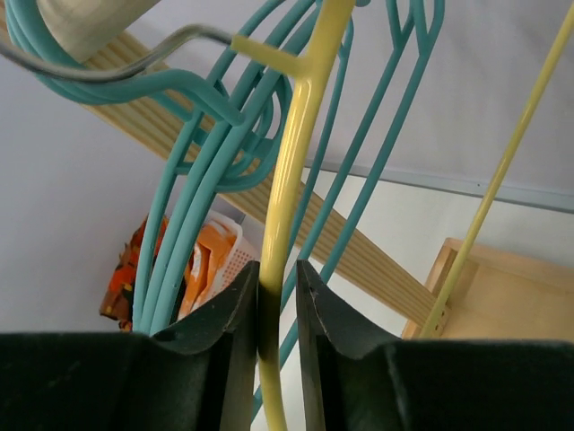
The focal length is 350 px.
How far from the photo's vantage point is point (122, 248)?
0.887 metres

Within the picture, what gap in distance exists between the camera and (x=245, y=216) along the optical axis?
3.237 feet

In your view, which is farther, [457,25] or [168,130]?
[457,25]

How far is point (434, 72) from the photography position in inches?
15.72

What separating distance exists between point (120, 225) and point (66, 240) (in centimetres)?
12.0

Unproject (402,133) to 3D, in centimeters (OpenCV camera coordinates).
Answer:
(18.6, -13.7, 56.4)

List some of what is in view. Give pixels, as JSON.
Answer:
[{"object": "thin yellow plastic hanger", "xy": [291, 162]}]

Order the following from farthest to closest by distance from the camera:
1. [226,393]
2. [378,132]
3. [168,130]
[378,132] > [168,130] > [226,393]

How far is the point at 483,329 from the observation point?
481mm

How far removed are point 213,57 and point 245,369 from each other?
0.658 meters

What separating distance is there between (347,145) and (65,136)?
1.993 ft

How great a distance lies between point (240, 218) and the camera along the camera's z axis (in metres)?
0.992

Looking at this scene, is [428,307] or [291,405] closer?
[428,307]

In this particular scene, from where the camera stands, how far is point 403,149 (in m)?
0.615

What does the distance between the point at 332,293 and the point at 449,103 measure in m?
0.417

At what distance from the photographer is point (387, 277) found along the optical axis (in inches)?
15.50

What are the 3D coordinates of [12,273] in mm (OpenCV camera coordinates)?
(-598, 119, 756)

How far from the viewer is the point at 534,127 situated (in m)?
0.400
